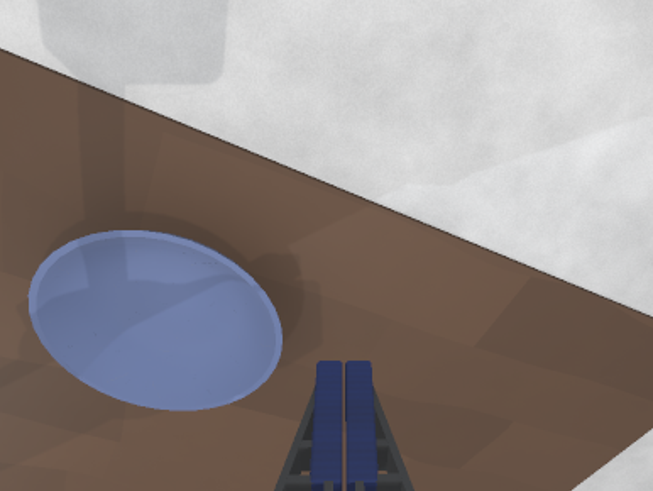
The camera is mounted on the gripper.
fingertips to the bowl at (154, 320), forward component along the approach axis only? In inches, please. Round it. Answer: Approximately 3 inches.
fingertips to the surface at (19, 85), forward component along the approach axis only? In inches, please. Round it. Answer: Approximately 3 inches.
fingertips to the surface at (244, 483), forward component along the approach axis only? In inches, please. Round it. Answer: Approximately 3 inches.
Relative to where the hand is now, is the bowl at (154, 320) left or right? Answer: Left.
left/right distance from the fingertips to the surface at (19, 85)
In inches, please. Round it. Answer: Left by 5 inches.
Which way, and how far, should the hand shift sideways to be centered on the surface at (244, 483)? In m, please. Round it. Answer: Left by 0.07 metres.
